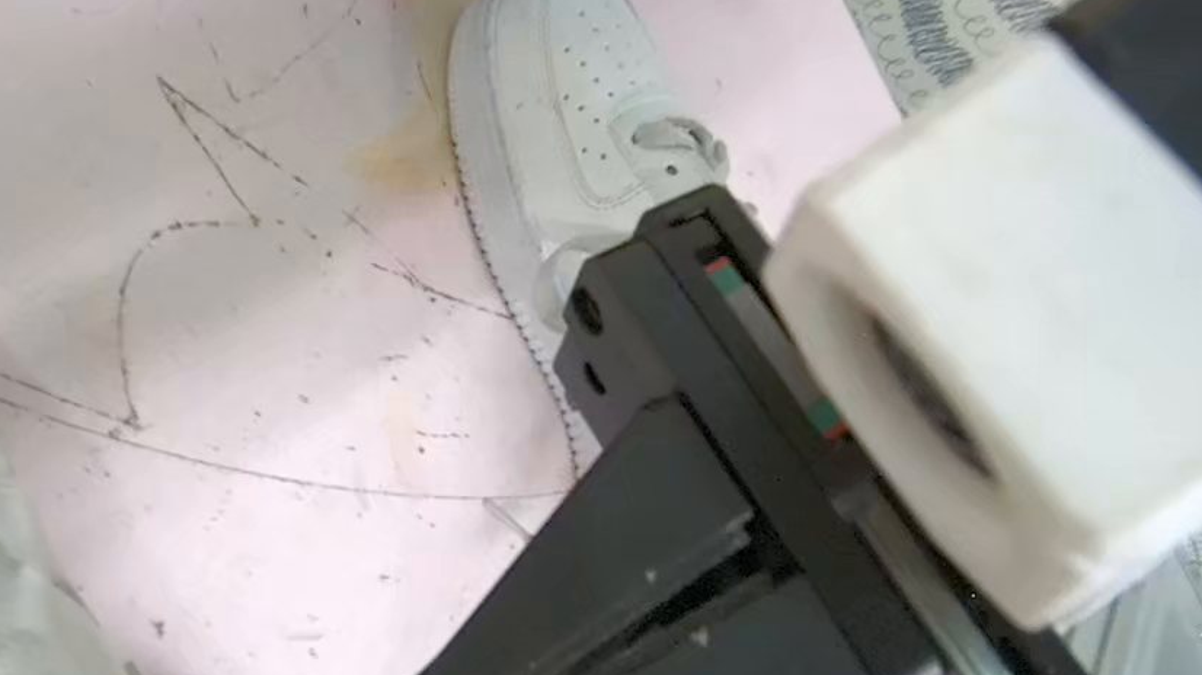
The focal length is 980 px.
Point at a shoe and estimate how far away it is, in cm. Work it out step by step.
Location: (574, 134)
Endpoints: (469, 216), (668, 84)
Span in pixels = sqrt((668 - 469)**2 + (216 - 84)**2) = 239 px
Real span ~ 8.1 cm
Distance from the camera = focal length * real span / span in pixels = 980 * 8.1 / 239 = 33.2 cm
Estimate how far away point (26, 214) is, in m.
0.263
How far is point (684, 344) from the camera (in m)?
0.140
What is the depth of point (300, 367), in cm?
30.2
